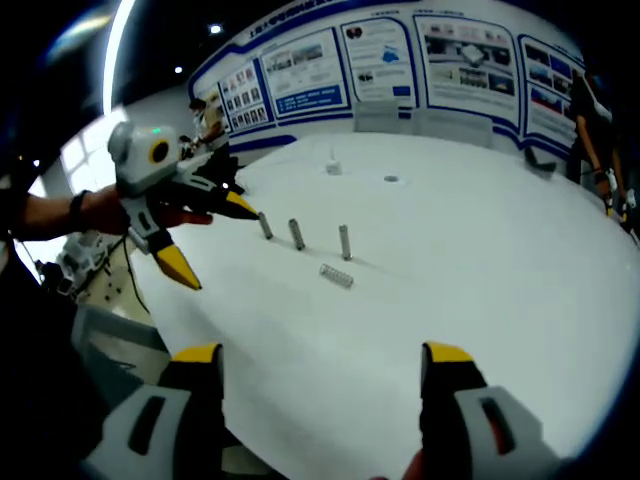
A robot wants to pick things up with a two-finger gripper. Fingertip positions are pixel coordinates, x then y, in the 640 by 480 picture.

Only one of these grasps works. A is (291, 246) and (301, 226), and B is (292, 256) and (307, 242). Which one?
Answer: A

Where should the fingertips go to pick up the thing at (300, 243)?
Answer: [[283, 235], [311, 236]]

